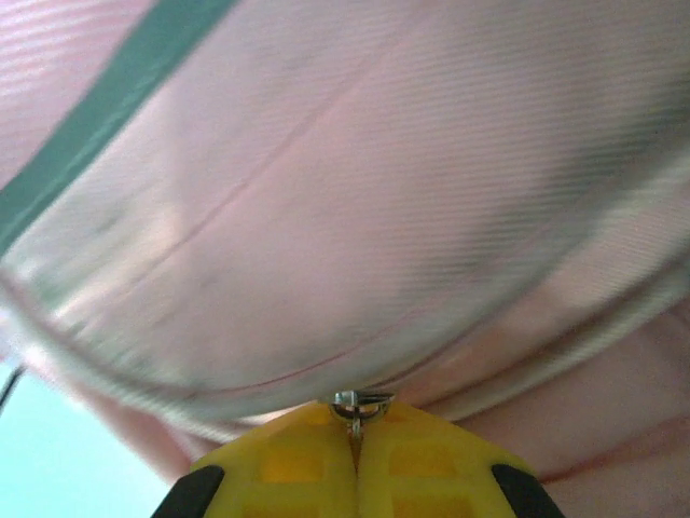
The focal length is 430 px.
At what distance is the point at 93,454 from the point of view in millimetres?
179

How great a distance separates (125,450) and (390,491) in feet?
0.525

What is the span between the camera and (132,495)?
17.5 cm

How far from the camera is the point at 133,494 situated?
0.175m

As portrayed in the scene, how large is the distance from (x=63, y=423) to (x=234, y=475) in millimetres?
165

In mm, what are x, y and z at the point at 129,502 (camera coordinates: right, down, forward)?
(-89, 99, 175)

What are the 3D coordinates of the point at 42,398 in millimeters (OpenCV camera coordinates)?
(-132, 59, 184)

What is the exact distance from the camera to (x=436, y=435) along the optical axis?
7.2 cm

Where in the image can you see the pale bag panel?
[357,216]

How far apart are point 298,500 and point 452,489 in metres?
0.021

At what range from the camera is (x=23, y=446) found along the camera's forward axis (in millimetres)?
184

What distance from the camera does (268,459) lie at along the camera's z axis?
0.230ft

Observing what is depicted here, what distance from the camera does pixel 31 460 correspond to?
18.3 centimetres

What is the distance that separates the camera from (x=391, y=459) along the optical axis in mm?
71
